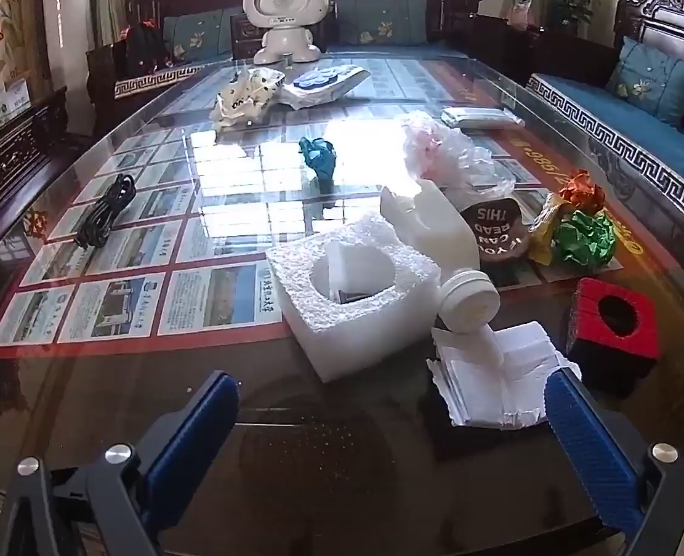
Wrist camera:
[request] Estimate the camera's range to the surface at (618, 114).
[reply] 101.0 centimeters
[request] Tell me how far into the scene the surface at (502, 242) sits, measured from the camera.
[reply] 30.3 centimeters
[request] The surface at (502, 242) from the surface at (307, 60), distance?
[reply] 98.0 centimeters
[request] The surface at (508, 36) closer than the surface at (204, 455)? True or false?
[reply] False
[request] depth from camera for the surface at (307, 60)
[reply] 101.3 centimeters
